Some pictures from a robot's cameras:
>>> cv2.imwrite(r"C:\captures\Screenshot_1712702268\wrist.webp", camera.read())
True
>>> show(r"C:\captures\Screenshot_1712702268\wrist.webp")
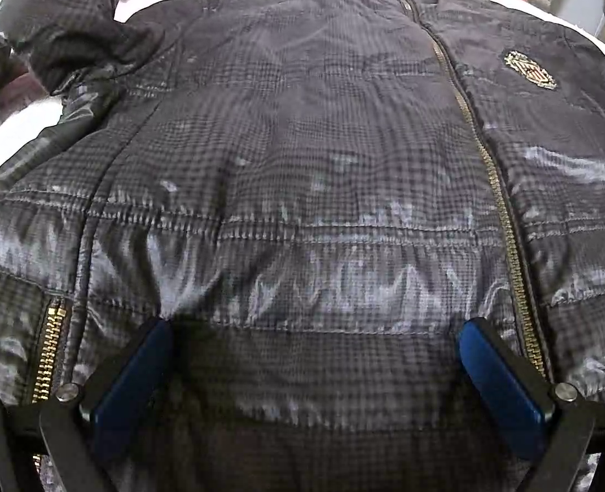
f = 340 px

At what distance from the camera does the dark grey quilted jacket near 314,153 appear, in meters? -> Maybe 0.138 m.
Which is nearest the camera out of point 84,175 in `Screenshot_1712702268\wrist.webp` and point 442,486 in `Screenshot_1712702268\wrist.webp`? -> Point 442,486 in `Screenshot_1712702268\wrist.webp` is nearer the lens.
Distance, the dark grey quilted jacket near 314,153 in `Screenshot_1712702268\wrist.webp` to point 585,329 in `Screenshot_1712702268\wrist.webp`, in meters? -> My estimate is 0.134 m.
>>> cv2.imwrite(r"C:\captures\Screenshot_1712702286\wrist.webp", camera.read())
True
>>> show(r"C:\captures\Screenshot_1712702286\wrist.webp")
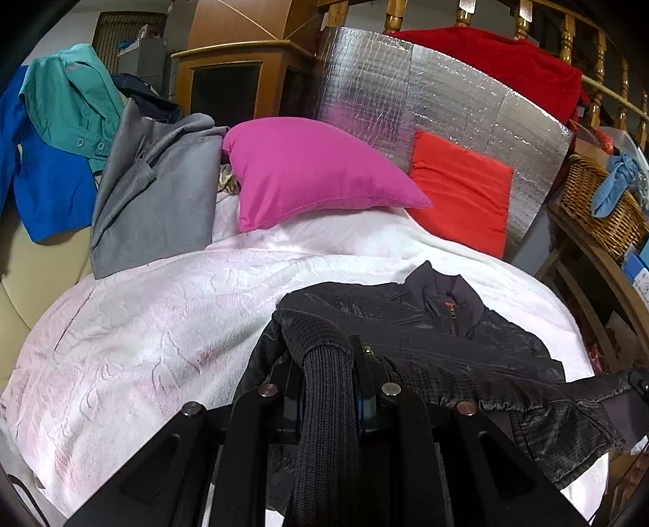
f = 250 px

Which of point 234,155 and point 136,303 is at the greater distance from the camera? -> It's point 234,155.
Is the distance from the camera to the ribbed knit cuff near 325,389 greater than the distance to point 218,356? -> nope
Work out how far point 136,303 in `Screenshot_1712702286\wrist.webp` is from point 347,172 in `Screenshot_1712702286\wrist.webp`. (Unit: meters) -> My estimate is 0.403 m.
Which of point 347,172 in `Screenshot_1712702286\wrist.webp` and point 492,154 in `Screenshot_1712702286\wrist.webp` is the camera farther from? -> Probably point 492,154 in `Screenshot_1712702286\wrist.webp`.
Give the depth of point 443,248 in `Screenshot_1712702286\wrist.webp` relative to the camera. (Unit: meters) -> Approximately 0.572 m.
